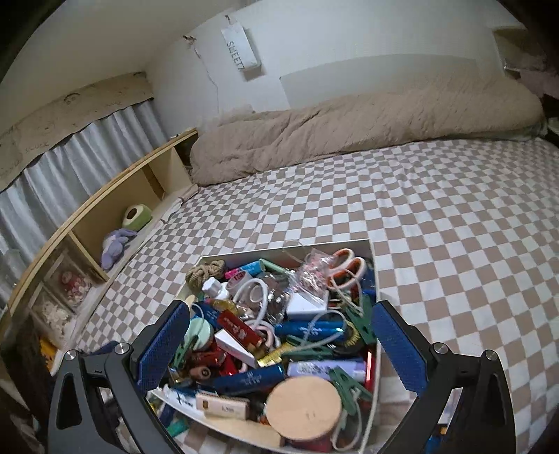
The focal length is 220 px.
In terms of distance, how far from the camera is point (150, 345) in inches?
2.63

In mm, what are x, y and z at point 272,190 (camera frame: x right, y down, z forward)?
(-33, -179, 763)

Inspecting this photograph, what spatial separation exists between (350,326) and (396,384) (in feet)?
0.393

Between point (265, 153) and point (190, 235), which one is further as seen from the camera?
point (265, 153)

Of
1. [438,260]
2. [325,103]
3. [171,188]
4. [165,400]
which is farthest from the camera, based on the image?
[171,188]

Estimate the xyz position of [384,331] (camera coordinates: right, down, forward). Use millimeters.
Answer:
(50, 45, 91)

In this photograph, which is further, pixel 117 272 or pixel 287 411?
pixel 117 272

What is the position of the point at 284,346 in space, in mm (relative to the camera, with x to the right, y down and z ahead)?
(3, 114, 212)

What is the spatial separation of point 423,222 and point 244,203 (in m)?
0.584

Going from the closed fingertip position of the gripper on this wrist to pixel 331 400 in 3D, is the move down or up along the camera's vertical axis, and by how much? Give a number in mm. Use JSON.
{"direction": "down", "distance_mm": 102}

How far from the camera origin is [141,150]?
1.043 m

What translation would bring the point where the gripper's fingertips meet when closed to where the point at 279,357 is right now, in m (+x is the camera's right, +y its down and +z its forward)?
(-0.003, 0.084, 0.070)

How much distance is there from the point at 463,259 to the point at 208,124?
1.277m

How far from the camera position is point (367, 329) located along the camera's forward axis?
192 millimetres

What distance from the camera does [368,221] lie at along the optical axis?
46.1 centimetres

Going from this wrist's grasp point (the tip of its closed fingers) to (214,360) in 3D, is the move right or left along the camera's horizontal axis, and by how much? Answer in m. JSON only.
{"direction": "left", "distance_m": 0.079}

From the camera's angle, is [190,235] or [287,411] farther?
[190,235]

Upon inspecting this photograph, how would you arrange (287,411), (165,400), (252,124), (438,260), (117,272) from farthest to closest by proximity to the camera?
(252,124) > (117,272) > (438,260) > (165,400) > (287,411)

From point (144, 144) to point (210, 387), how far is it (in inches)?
54.53

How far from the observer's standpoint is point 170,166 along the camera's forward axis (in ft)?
3.375

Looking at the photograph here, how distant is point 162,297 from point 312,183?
22.47 inches

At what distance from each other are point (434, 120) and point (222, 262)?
865 mm

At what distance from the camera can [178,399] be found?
0.192 m

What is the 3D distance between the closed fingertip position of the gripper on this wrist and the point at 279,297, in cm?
12.7

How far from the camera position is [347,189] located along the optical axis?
1.929 feet

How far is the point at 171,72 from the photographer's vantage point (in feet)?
3.063

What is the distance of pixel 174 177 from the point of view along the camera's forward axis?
1076 mm
